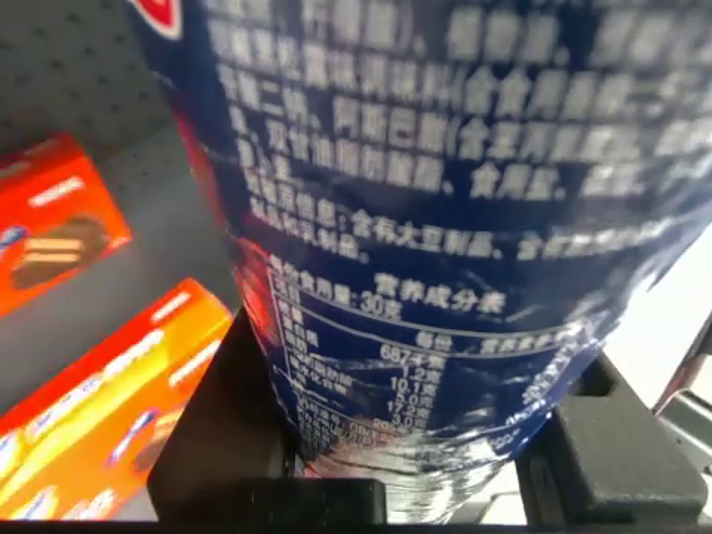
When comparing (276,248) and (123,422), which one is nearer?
(276,248)

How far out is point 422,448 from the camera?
7.1cm

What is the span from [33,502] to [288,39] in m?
0.280

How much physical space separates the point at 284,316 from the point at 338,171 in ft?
0.079

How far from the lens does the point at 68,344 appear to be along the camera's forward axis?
367mm

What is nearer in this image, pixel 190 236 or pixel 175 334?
pixel 175 334

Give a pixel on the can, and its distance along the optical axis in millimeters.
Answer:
(445, 267), 44 millimeters

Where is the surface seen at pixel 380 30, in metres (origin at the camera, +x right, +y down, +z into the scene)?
(0.002, -0.016, 0.033)

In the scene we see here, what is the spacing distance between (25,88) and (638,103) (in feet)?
1.331

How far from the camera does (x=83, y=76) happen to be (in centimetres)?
36.1

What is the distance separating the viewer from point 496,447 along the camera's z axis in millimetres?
75

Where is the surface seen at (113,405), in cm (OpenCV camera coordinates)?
(-12.1, 6.9, 24.4)

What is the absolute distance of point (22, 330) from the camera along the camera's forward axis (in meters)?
0.372

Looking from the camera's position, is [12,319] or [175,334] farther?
[12,319]

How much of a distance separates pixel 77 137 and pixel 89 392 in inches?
9.13

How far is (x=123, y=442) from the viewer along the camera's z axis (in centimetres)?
26.7

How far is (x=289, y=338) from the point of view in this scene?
6.2 cm

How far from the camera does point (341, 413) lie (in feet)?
0.226
